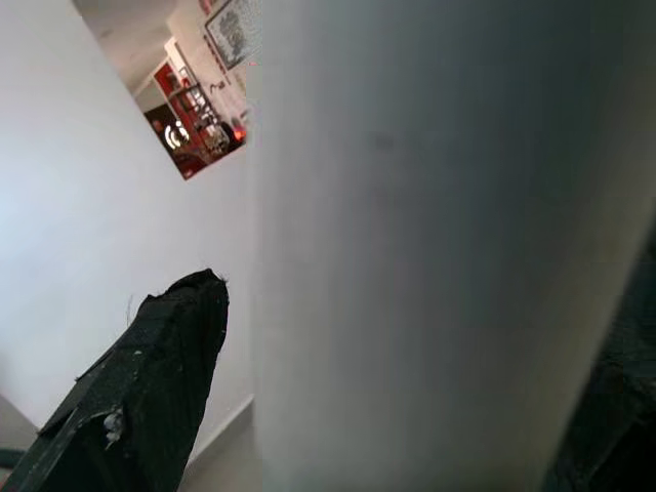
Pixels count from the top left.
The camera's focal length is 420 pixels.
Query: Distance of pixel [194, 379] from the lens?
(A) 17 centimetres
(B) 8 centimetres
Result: B
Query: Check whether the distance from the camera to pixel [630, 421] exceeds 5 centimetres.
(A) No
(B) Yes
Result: B
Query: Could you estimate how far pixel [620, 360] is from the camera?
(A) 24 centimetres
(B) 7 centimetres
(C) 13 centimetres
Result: B
